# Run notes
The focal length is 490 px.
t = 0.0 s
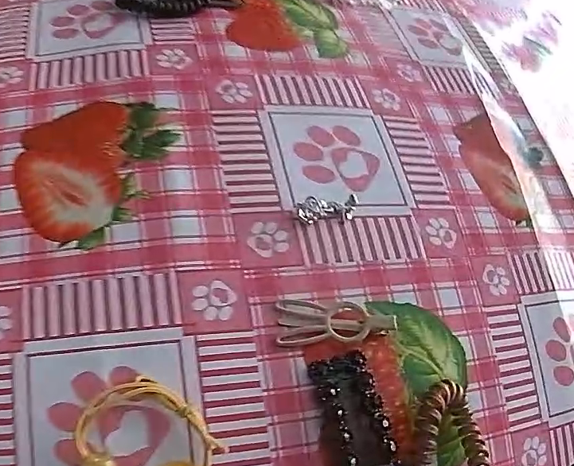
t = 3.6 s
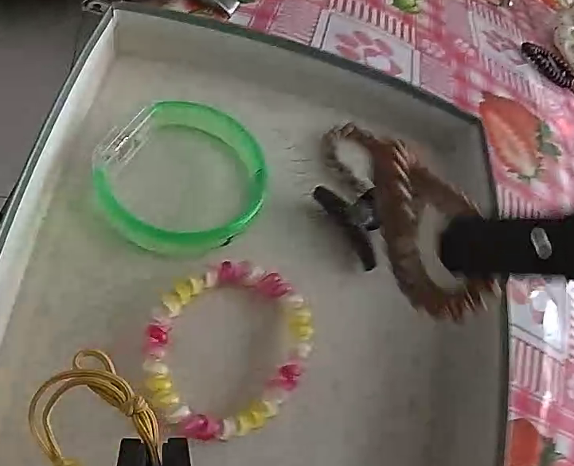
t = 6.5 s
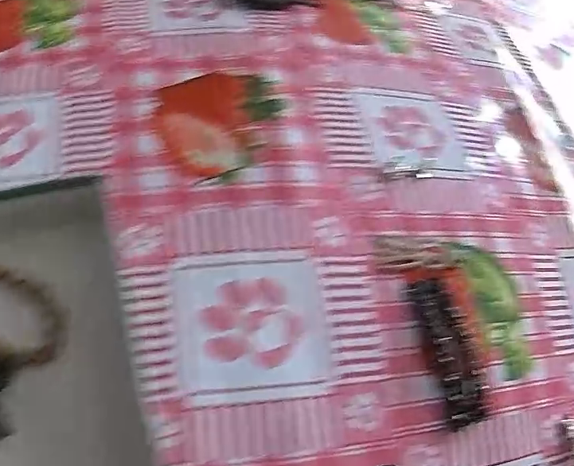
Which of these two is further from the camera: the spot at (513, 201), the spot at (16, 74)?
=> The spot at (513, 201)
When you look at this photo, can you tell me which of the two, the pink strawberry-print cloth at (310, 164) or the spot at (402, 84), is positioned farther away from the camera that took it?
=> The spot at (402, 84)
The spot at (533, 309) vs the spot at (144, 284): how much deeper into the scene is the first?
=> 5.3cm
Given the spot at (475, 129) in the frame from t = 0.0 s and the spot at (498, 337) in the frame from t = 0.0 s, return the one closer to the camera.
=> The spot at (498, 337) in the frame from t = 0.0 s
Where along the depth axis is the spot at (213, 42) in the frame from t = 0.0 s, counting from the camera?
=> 28.9cm
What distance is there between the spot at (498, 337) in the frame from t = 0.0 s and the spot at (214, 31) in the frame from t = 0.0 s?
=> 24.1cm
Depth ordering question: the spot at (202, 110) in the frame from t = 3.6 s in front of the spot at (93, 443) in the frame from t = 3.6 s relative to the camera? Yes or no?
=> No
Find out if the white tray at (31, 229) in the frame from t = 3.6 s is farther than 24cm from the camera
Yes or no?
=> No
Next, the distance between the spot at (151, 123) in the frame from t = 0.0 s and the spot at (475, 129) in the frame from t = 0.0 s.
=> 21.0cm
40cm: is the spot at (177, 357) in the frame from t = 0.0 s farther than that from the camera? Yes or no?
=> No
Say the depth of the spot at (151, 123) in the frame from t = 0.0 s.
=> 24.5cm
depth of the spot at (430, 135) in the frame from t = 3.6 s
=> 27.8cm
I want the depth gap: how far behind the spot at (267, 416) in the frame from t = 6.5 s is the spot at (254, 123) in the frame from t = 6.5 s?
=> 8.0cm
